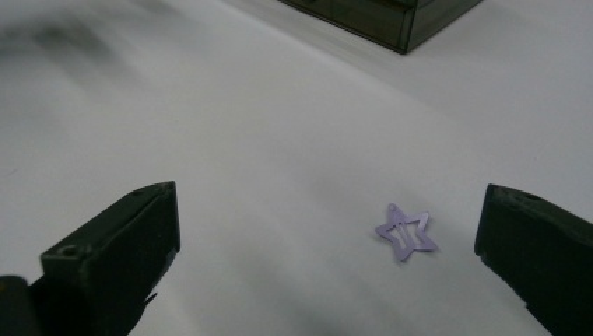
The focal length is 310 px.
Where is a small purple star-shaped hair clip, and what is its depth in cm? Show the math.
Position in the image: (397, 220)
Edges: (395, 204), (412, 250)
Span in pixels = √((412 − 395)² + (250 − 204)²) = 49 px
Actual span ≈ 2.5 cm
Depth = focal length × actual span / span in pixels = 310 × 2.5 / 49 = 15.8 cm
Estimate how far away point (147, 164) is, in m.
0.193
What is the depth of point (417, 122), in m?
0.194
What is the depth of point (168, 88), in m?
0.239
